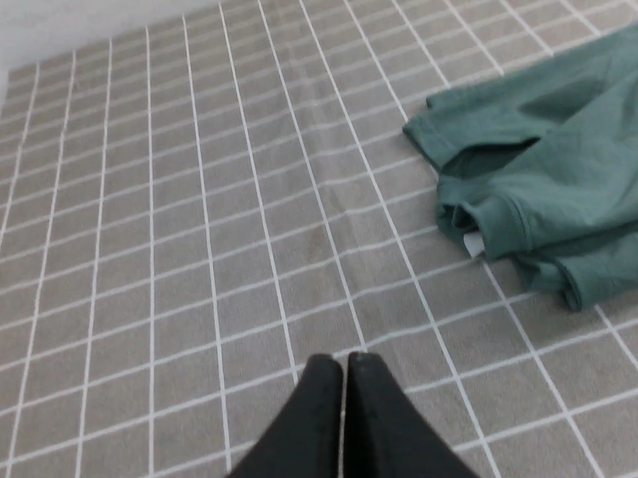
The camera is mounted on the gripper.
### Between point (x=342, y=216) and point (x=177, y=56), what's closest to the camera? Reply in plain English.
Point (x=342, y=216) is closer to the camera.

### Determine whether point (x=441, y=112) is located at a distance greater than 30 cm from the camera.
Yes.

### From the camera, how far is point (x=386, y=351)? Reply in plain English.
It's roughly 37.9 cm from the lens.

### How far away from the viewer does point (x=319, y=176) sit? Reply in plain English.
It's about 50.9 cm away.

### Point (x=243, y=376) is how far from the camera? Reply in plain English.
Roughly 39.3 cm from the viewpoint.

